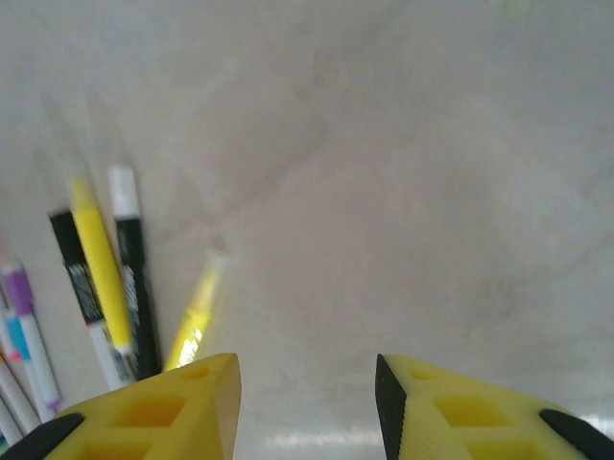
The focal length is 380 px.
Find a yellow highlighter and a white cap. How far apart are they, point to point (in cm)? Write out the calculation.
Yellow highlighter: at (86, 215), depth ≈ 24.8 cm
White cap: at (122, 179), depth ≈ 23.8 cm
Difference across the image ≈ 3.6 cm
Depth difference = 24.8 - 23.8 = 1.0 cm
Straight-line distance = sqrt(difference across the image^2 + depth difference^2) = sqrt(3.6^2 + 1.0^2) = 3.7 cm
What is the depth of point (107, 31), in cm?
24.3
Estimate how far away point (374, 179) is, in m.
0.188
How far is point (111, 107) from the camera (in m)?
0.247
